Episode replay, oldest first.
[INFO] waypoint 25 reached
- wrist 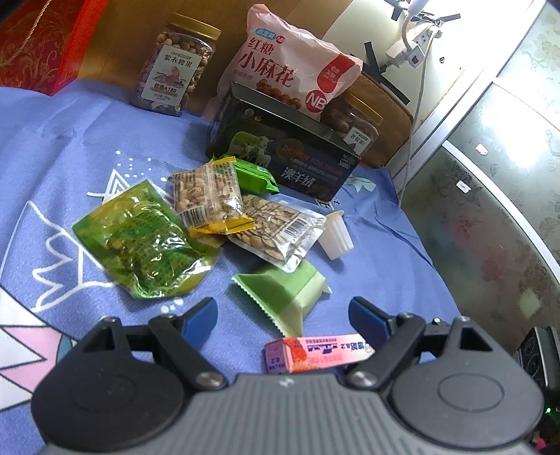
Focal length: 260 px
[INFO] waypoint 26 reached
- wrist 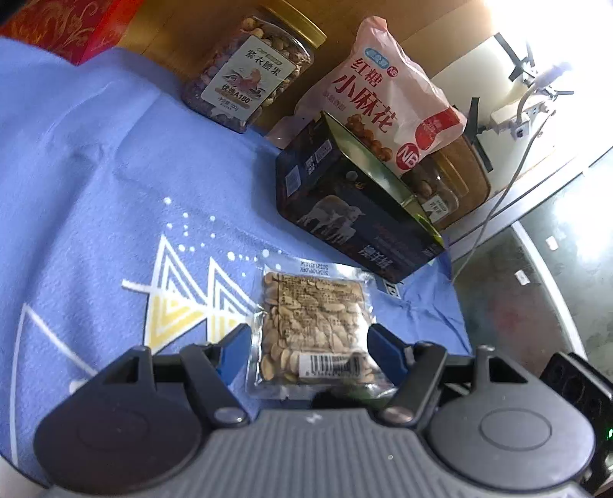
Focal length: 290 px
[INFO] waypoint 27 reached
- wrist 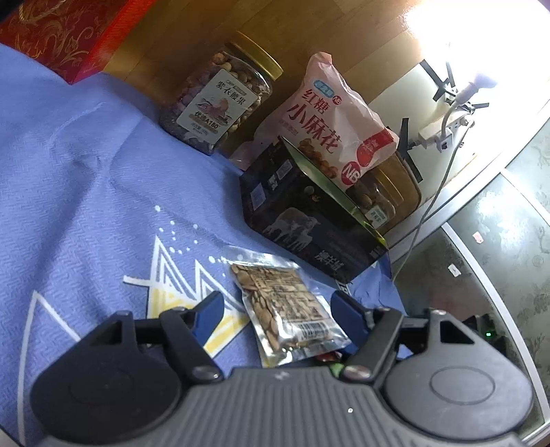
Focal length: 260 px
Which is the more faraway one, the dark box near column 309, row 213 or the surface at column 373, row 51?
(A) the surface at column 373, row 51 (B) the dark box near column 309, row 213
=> (A) the surface at column 373, row 51
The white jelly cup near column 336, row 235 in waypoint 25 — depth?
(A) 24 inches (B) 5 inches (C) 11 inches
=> (C) 11 inches
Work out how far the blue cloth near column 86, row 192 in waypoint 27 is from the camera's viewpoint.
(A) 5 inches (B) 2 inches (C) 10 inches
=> (A) 5 inches
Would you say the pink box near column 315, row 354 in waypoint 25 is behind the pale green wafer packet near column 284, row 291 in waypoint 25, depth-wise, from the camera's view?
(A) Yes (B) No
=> (B) No
